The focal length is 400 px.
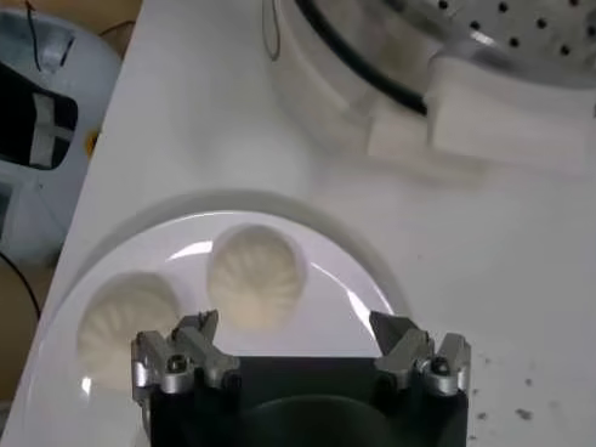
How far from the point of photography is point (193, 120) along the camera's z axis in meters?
0.374

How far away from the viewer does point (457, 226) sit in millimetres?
394

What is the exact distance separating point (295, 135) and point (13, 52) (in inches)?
36.09

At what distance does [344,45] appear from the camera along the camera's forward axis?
240 millimetres

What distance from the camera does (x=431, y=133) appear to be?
20.1 cm

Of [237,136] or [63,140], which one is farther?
[63,140]

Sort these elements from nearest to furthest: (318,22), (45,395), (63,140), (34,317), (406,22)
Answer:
(406,22)
(318,22)
(45,395)
(63,140)
(34,317)

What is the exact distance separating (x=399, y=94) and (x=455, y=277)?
0.703 feet

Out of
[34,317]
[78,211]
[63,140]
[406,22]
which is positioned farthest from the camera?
[34,317]

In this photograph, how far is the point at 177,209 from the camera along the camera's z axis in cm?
35.8

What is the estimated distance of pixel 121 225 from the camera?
1.146 feet

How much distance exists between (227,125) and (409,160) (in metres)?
0.186

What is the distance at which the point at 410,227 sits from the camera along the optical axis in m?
0.387

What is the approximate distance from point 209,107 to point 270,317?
20.5 cm

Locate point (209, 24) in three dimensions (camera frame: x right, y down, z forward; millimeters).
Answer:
(-89, -198, 391)

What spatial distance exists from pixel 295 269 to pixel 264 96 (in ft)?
0.563

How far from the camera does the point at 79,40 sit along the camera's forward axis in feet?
2.914

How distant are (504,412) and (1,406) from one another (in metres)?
1.147

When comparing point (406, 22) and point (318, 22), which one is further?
point (318, 22)

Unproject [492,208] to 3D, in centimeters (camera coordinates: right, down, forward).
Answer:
(19.1, -1.5, 40.2)

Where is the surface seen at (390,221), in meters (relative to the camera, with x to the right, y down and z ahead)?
(0.087, -0.002, 0.385)

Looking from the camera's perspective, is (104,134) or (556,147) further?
(104,134)

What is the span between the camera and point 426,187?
39.5cm
